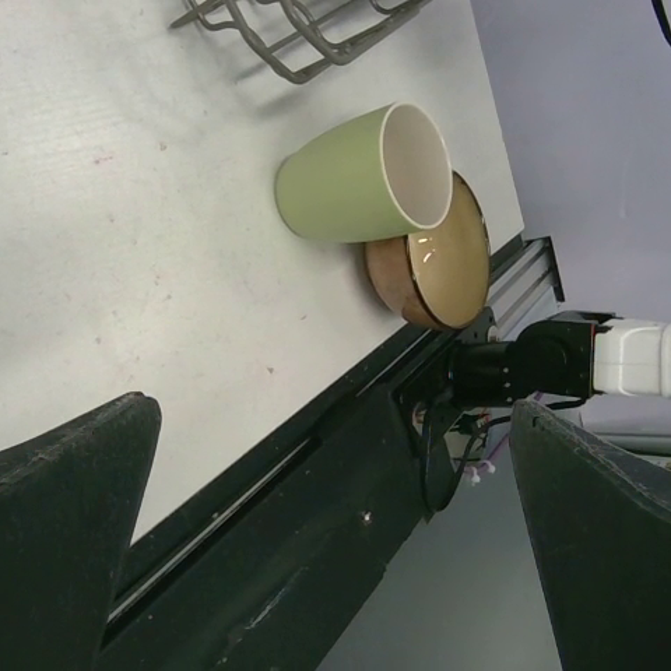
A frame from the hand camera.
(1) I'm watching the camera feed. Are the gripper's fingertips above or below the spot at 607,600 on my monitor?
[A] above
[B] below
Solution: [A]
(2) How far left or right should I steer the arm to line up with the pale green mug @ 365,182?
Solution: 0.4 in right
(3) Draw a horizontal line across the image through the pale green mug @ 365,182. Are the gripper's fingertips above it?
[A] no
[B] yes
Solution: [A]
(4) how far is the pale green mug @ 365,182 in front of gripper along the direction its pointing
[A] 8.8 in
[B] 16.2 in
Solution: [A]
